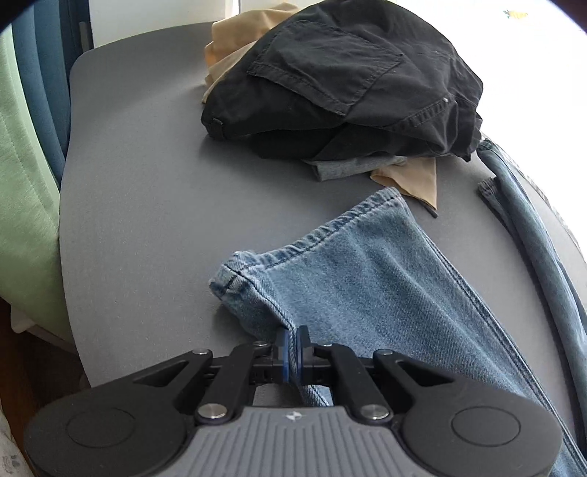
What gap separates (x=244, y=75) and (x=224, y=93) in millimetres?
30

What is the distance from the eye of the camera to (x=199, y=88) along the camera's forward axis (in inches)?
15.11

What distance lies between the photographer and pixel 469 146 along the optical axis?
0.903 ft

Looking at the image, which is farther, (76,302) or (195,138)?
(195,138)

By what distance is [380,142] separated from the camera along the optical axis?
24.5 cm

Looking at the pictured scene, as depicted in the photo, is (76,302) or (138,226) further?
(138,226)

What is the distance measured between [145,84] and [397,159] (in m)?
0.488

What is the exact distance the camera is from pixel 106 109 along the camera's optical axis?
34.7 cm

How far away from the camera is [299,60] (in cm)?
21.6

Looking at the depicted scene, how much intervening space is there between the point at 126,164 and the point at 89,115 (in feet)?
0.769

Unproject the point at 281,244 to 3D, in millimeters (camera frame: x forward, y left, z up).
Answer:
(244, 11, 19)

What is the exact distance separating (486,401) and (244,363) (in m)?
0.077

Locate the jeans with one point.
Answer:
(367, 272)

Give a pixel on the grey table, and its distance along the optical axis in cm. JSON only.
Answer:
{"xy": [139, 176], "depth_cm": 26.9}

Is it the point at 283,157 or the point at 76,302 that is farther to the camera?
the point at 283,157

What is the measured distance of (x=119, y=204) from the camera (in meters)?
0.248

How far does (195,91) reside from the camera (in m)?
0.377

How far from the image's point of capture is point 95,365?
0.170 metres

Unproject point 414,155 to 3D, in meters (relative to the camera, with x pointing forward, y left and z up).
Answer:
(0.261, -0.131, 0.121)
